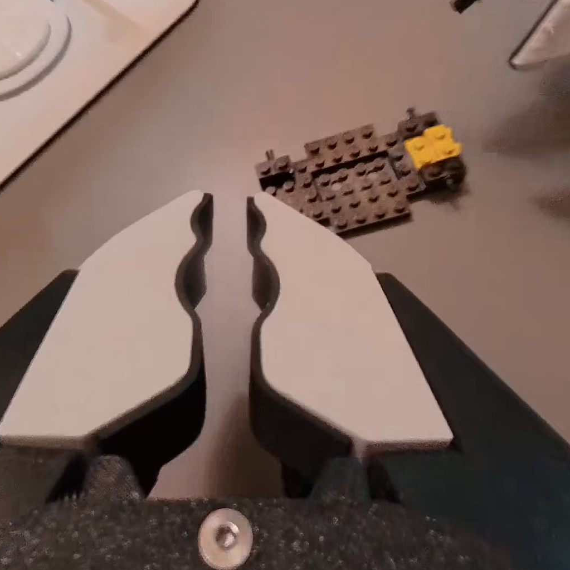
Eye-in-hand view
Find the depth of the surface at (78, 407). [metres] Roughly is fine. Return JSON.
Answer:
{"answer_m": 0.07}
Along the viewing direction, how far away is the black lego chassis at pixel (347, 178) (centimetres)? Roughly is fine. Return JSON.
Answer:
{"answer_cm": 20}
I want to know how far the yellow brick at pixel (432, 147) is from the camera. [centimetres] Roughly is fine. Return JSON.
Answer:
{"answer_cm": 19}
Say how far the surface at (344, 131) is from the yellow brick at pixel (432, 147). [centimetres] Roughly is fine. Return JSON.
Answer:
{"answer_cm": 4}
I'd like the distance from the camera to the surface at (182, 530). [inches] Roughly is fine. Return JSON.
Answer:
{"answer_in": 2}
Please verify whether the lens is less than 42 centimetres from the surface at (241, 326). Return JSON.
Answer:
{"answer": true}
